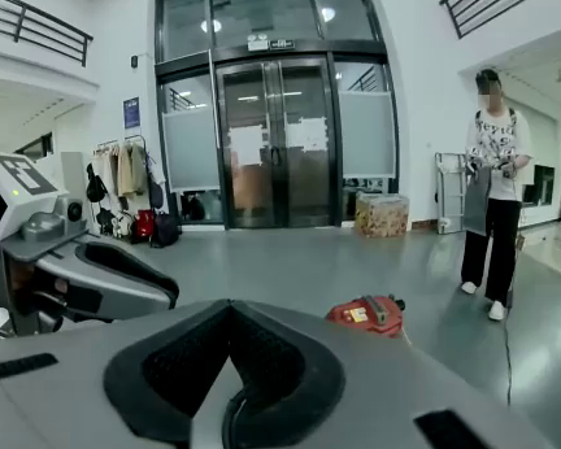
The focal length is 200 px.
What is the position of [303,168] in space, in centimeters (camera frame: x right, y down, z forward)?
(34.5, -80.8, 282.2)

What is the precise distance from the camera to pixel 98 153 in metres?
1.932

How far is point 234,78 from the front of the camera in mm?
2355

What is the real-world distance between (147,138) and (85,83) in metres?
1.468

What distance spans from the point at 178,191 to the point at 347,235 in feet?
8.656

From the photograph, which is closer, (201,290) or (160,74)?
(201,290)

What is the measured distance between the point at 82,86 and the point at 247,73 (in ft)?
8.445

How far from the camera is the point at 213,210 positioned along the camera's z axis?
298.8 cm

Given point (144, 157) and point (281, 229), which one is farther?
point (281, 229)

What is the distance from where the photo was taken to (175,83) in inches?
91.08

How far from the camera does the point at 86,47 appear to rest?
144.6 cm

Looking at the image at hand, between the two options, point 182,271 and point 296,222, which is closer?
point 182,271

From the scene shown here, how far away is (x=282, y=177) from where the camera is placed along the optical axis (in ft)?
9.337

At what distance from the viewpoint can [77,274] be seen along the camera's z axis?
85 mm

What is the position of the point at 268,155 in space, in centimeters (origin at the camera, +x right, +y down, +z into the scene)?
(-15.3, -99.6, 273.2)

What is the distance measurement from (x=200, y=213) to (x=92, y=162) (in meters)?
1.930

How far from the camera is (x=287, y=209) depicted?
299.9cm

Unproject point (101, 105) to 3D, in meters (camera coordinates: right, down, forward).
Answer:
(-2.704, -1.881, 1.925)

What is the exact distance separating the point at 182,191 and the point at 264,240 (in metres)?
1.558

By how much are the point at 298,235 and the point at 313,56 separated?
2593 millimetres

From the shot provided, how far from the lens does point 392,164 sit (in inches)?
114.50
